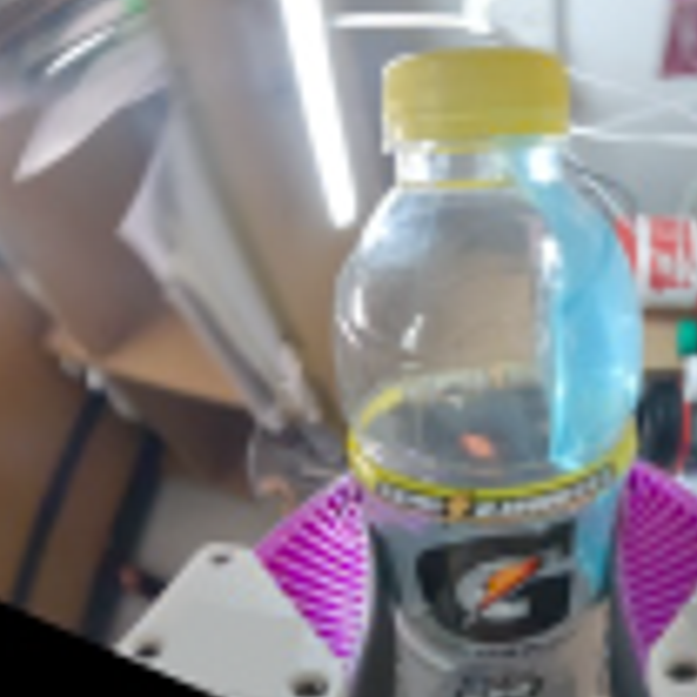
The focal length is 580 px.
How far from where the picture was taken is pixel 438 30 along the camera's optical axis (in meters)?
0.592

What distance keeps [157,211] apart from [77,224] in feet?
1.449

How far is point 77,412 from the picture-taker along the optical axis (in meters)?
0.948

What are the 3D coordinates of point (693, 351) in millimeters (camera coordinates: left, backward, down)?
(-351, -533, 16)

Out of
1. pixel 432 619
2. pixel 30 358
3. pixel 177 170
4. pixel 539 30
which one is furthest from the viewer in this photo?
pixel 30 358

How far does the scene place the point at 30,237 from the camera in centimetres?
60.2

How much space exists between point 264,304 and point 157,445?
2.553 feet

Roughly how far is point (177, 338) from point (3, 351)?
32.4 cm

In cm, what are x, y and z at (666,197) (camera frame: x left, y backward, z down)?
(-40.4, -65.1, -18.5)

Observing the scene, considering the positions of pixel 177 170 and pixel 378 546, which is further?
pixel 177 170

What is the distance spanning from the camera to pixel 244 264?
0.438m

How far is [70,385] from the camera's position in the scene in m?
0.930

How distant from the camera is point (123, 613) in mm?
989

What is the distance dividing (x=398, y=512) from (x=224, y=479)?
1008mm

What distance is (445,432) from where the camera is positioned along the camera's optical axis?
9.0cm

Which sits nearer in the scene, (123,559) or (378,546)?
(378,546)

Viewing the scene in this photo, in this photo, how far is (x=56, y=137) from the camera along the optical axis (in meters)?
0.455
